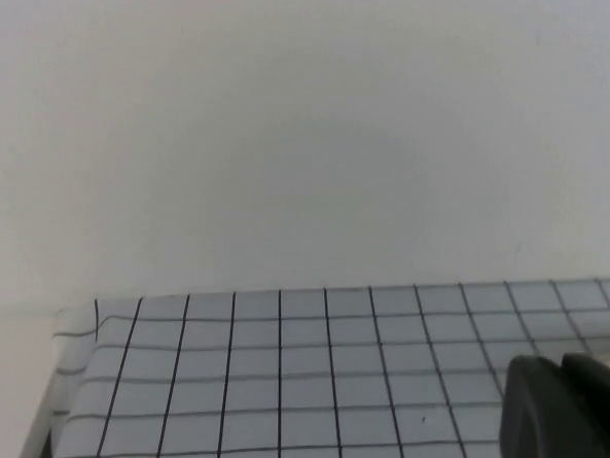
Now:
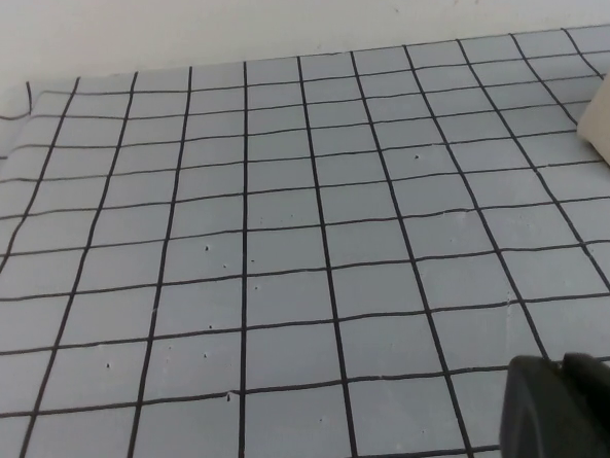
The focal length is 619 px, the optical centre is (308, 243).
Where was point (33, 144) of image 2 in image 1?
[101, 374]
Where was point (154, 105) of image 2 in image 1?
[203, 335]
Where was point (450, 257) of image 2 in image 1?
out of view
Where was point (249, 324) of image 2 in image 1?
out of view
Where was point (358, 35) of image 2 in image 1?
[376, 275]
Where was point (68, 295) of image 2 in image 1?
out of view
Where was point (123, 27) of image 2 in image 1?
[182, 262]
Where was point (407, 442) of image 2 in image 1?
out of view
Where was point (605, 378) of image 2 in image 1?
on the gripper
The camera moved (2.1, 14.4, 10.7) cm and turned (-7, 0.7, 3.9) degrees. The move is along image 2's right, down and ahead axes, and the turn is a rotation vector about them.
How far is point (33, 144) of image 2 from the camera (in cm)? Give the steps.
In image 1: (101, 374)
Lens distortion: small
Without the rotation = (101, 374) rotated by (7, -0.7, -3.9) degrees = (103, 311)
Disparity in y = 311 − 144 = 167 px
Pixels from centre = 311 − 243 = 68 px
Depth = (focal length × move down − pixels from centre × move ahead) ÷ disparity = (619 × 14.4 − 68 × 10.7) ÷ 167 = (8913.6 − 727.6) ÷ 167 = 8186 ÷ 167 = 49.0 cm
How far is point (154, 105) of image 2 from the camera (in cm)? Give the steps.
In image 1: (203, 335)
Lens distortion: small
Without the rotation = (203, 335) rotated by (7, -0.7, -3.9) degrees = (200, 266)
Disparity in y = 266 − 105 = 161 px
Pixels from centre = 266 − 243 = 23 px
Depth = (focal length × move down − pixels from centre × move ahead) ÷ disparity = (619 × 14.4 − 23 × 10.7) ÷ 161 = (8913.6 − 246.1) ÷ 161 = 8667.5 ÷ 161 = 53.8 cm
